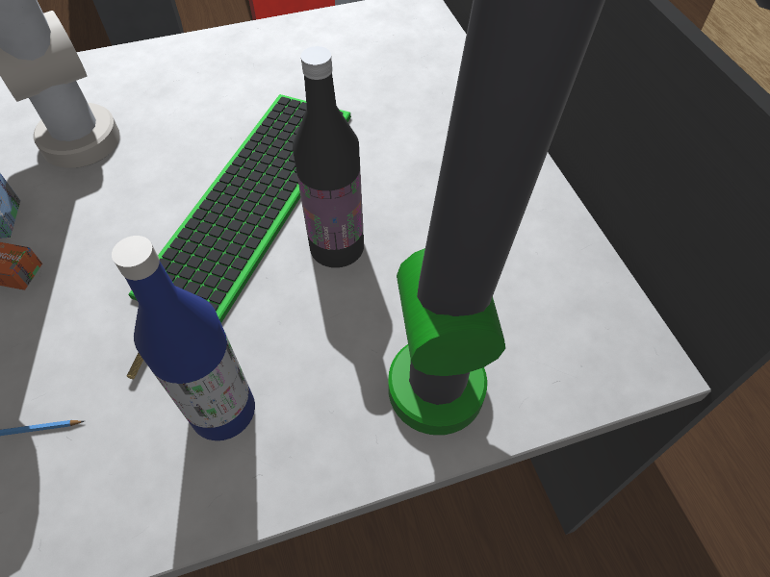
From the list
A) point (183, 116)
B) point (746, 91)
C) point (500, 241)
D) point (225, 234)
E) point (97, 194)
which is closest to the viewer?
point (500, 241)

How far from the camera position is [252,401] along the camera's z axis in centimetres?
68.8

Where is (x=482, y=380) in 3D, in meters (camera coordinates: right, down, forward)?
(0.111, 0.105, 0.681)

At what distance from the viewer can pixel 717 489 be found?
1.35 meters

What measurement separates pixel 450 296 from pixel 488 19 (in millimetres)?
235

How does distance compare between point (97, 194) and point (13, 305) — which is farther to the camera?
point (97, 194)

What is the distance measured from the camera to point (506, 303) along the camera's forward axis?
0.78m

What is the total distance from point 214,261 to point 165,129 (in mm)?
309

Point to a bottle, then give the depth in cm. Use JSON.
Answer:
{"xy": [185, 345], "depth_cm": 51.8}

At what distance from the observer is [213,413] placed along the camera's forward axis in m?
0.62

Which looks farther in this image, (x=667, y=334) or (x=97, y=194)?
(x=97, y=194)

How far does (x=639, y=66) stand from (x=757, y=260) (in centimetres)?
25.7

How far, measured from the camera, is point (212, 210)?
852mm

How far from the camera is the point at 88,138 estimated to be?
0.91 m

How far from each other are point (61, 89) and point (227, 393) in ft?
1.78

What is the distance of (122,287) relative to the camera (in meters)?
0.80

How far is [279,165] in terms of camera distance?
35.49 inches

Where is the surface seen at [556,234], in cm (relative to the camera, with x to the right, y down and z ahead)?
(24.4, -7.7, 84.7)
